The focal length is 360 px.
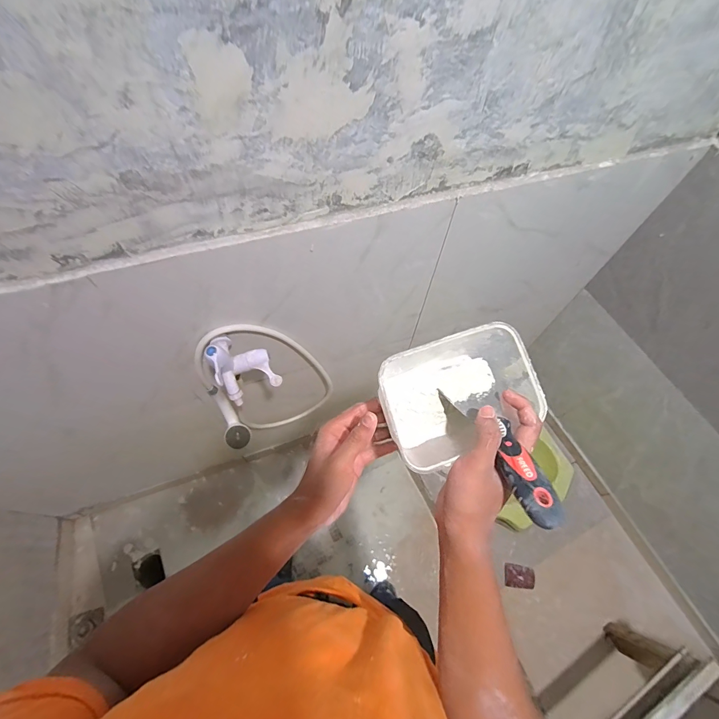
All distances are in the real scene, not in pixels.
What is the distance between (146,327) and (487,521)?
2.008ft

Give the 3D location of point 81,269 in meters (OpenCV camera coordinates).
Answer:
(-0.392, -0.127, 0.502)

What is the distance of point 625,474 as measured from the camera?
1.23 m

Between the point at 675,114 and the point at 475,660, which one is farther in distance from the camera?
the point at 675,114

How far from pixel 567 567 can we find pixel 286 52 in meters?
1.58

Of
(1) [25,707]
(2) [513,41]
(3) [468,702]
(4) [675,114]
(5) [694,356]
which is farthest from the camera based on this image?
(5) [694,356]

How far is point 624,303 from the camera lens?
102.1 cm

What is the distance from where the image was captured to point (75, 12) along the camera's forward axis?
309 mm

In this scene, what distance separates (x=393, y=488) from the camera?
54.17 inches

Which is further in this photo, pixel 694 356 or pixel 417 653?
pixel 694 356

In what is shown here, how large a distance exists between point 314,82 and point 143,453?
1.12 m

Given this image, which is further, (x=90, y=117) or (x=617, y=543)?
(x=617, y=543)

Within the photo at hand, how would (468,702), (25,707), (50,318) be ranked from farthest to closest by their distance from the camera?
(50,318)
(468,702)
(25,707)

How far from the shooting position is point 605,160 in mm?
685

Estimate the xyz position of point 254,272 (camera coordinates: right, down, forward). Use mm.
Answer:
(-179, -148, 605)

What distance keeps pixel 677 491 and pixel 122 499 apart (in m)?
1.83

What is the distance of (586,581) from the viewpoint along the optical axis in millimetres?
1264

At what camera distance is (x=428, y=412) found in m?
0.41

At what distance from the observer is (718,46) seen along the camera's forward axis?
1.830ft

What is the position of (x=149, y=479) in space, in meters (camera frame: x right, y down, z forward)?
(-0.742, 0.426, 1.259)

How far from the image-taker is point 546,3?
0.42 meters

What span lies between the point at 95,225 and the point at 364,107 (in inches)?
14.90

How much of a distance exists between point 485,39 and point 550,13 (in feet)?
0.28
